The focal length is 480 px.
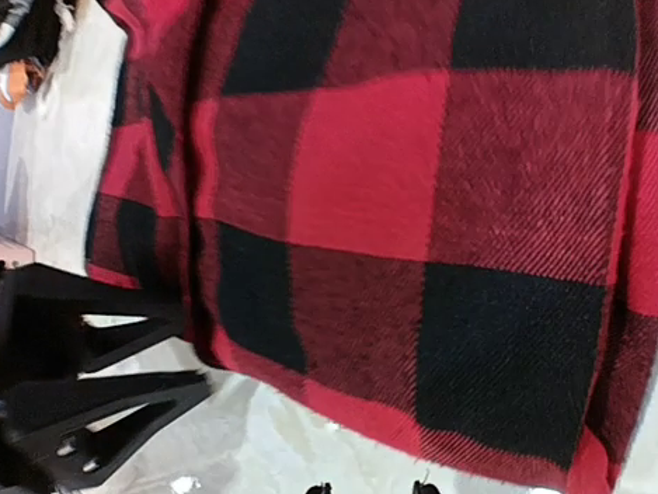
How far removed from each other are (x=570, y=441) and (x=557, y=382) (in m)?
0.014

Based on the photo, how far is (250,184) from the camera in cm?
13.8

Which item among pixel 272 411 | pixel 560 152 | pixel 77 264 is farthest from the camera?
pixel 77 264

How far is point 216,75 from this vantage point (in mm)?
148

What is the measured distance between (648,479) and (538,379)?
5.1 cm

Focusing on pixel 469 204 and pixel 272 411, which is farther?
pixel 272 411

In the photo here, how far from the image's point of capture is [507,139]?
0.090m

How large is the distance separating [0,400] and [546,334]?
0.172 metres

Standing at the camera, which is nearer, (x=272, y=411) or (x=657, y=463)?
(x=657, y=463)

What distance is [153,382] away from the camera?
168 mm

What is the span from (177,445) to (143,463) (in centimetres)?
5.8

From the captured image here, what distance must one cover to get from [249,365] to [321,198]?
6.7cm

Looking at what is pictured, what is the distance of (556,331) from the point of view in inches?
3.35

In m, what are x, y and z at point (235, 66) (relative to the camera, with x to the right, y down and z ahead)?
(-0.030, -0.057, 0.143)

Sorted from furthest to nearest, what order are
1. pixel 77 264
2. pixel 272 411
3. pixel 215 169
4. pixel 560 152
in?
pixel 77 264
pixel 272 411
pixel 215 169
pixel 560 152

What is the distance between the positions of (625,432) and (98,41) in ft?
1.400

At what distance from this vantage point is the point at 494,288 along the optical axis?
0.094 m

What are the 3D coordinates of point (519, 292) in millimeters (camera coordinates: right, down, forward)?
(38, 9, 90)

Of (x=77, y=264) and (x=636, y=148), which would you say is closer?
(x=636, y=148)

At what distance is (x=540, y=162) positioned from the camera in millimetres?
87

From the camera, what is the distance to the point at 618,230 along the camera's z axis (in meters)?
0.079

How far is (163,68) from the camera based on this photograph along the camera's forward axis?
0.530 ft

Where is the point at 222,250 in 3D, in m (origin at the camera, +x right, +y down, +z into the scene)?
(-0.034, 0.001, 0.151)
